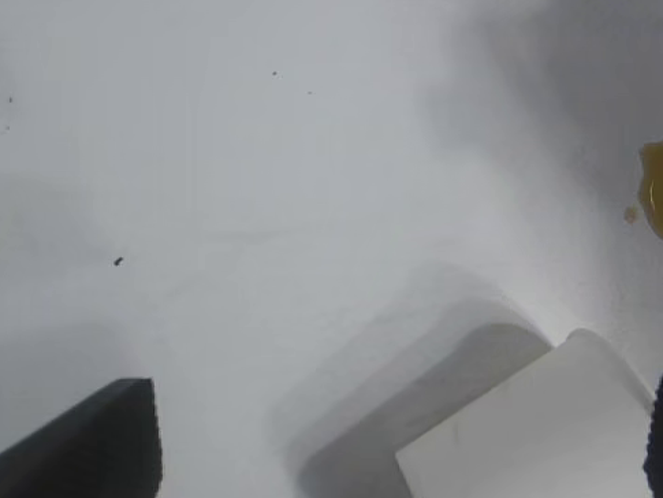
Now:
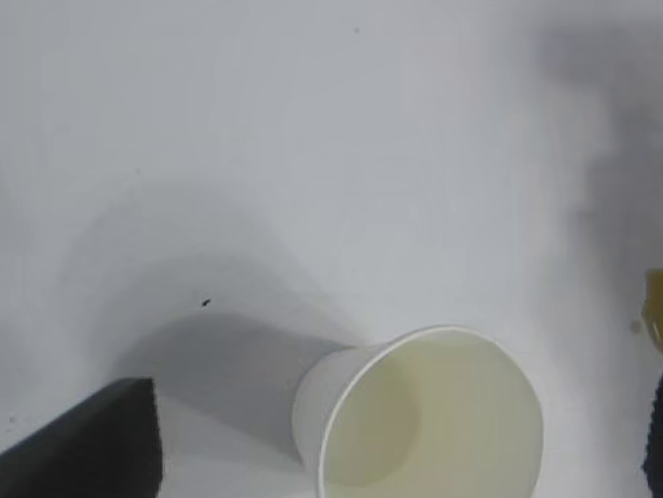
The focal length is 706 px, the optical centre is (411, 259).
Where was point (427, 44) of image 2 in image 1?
out of view
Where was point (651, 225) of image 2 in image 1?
[643, 91]
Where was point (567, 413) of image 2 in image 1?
[558, 324]
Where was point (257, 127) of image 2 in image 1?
[136, 46]
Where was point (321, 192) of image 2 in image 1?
[231, 115]
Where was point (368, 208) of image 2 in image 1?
[292, 126]
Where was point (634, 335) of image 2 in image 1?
[630, 225]
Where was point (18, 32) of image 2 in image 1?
out of view
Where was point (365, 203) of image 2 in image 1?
[288, 120]
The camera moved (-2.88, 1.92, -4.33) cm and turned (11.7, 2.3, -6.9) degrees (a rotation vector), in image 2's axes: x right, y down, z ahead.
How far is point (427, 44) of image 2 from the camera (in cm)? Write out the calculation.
Same point in image 1: out of view, so can't triangulate
Depth by eye ≈ 29.7 cm
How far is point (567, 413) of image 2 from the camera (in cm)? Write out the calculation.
Same point in image 1: (558, 324)
Lens distortion: small
Corrected for the turn = (558, 324) rotated by (-11.7, -2.3, 6.9) degrees = (516, 489)
Parallax in y = 489 - 413 = 76 px
Pixels from centre = 489 - 259 = 230 px
Depth = (focal length · move down - pixels from centre · move ahead) / parallax = (706 · 1.92 - 230 · (-4.33)) / 76 = (1355.52 - (-995.9)) / 76 = 2351.42 / 76 = 30.9 cm
